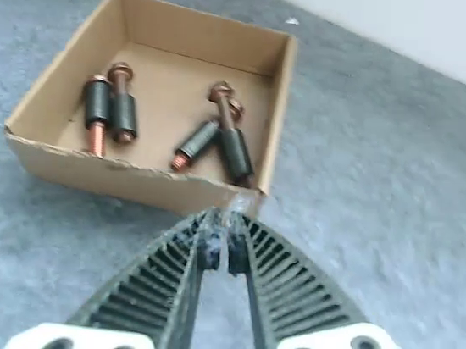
Measured across, the cardboard box comes to 152 millimetres.
